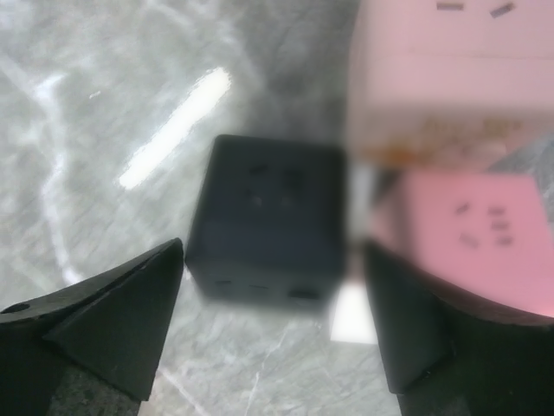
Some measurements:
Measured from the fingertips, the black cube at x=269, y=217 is 2.7 centimetres away.
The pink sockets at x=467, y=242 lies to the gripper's right.
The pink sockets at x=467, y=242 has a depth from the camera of 12.8 centimetres.
